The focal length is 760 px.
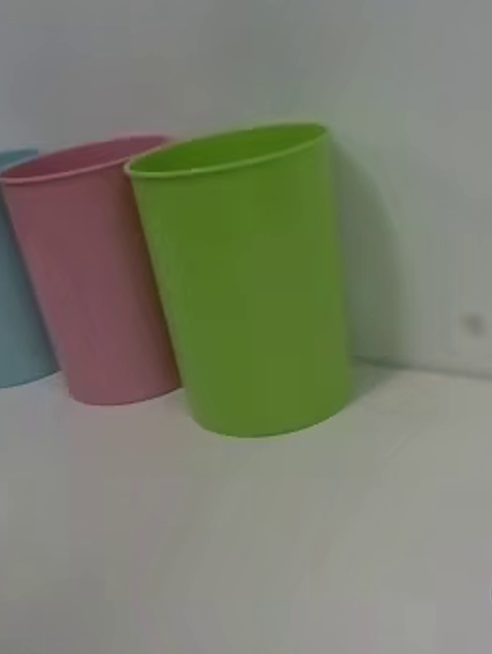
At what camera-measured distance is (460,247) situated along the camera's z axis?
1.904 feet

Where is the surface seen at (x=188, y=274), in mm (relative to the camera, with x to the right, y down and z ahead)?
(-42, -38, 547)

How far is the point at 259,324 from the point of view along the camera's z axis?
0.552 metres

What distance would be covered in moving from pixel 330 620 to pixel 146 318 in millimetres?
325

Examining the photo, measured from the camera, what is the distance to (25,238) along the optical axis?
0.631 m

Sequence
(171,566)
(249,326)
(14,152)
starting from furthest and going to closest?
1. (14,152)
2. (249,326)
3. (171,566)

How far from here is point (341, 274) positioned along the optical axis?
590mm

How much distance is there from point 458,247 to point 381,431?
15.1 centimetres

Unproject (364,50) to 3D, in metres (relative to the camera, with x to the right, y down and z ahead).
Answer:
(0.085, -0.199, 0.554)

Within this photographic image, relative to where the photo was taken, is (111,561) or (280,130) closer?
(111,561)

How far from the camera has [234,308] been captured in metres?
0.547

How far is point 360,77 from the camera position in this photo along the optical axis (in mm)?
564

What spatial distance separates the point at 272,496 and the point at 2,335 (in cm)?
35.6

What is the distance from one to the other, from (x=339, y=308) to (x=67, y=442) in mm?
259

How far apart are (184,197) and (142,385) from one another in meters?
0.228

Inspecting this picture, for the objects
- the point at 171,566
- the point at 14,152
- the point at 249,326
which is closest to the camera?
the point at 171,566

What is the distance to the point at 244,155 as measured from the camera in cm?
63.2

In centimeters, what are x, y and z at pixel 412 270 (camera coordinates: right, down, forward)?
(13.4, -4.5, 61.6)

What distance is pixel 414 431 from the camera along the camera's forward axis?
0.565 meters

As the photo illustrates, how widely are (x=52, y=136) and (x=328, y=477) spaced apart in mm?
462

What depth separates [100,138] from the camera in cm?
73.1

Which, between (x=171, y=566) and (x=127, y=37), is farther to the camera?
(x=127, y=37)

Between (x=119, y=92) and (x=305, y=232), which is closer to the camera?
(x=305, y=232)
